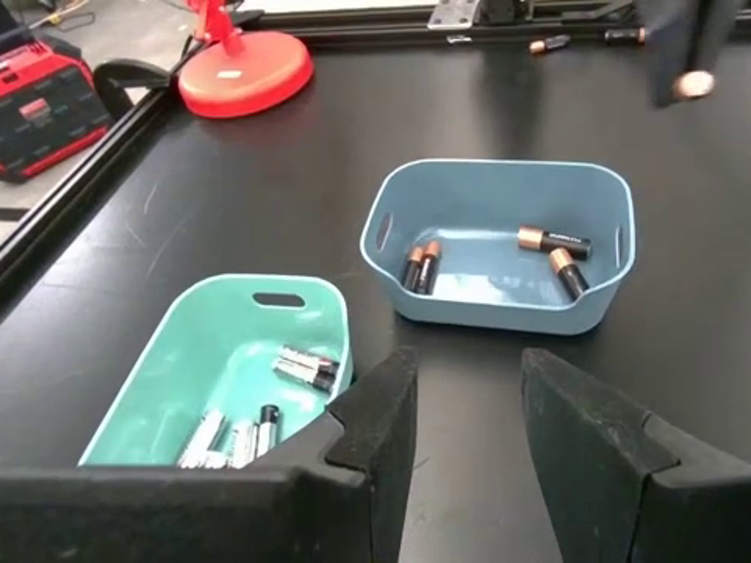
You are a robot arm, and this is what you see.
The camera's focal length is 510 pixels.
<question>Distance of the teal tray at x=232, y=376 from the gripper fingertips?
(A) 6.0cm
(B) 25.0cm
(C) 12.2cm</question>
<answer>(B) 25.0cm</answer>
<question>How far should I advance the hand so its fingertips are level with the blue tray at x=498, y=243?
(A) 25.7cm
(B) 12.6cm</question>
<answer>(A) 25.7cm</answer>
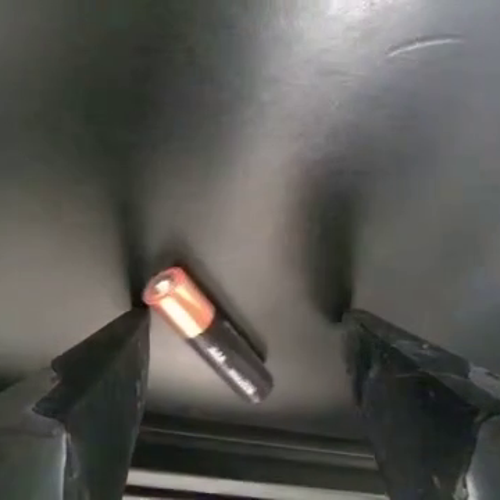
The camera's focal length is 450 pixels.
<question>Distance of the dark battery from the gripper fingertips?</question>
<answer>1.0cm.</answer>
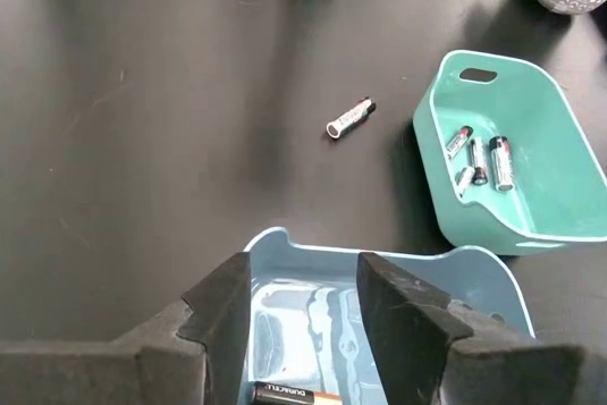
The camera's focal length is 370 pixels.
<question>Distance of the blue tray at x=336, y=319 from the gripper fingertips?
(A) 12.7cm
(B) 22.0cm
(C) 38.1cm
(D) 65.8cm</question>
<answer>(A) 12.7cm</answer>
